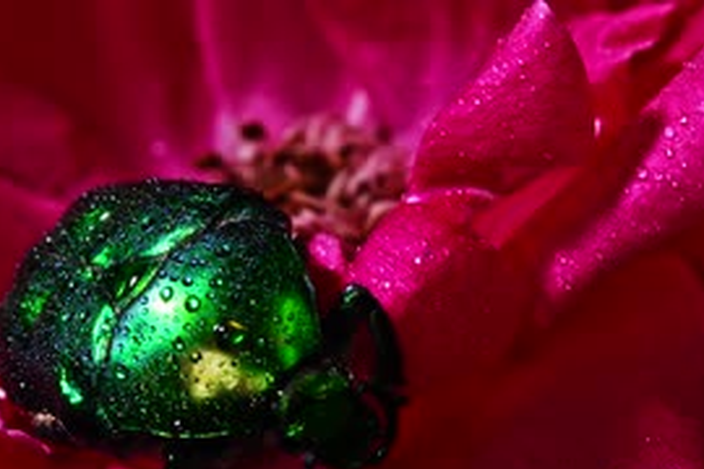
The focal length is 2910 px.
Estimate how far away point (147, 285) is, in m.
0.12
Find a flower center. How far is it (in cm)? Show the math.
Position in the image: (319, 173)
Endpoints: (202, 157), (402, 188)
Apparent size = √((402 − 202)² + (188 − 157)²) = 202 px
Actual size ≈ 1.0 cm
Distance = focal length × actual size ÷ apparent size = 2910 × 1.0 ÷ 202 = 14.4 cm
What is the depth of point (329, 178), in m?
0.15
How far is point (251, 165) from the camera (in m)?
0.15
